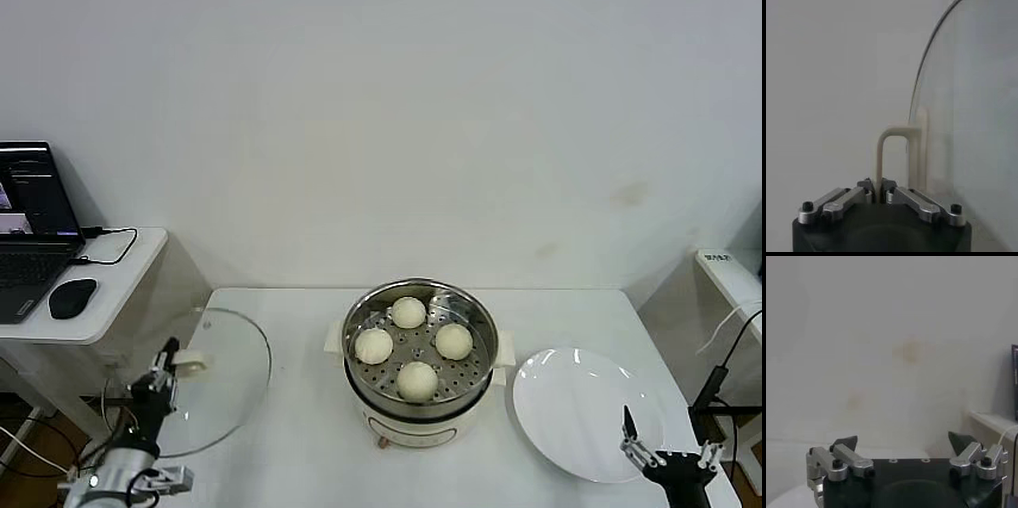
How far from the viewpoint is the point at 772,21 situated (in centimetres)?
55.4

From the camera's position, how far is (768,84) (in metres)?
0.548

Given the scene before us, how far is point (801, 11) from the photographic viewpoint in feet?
1.801

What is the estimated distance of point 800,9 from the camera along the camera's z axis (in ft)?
1.801
